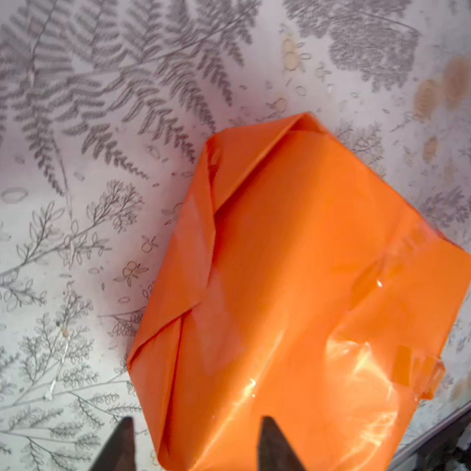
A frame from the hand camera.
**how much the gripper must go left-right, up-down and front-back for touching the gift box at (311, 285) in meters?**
0.043 meters right; 0.016 meters up; 0.045 meters forward

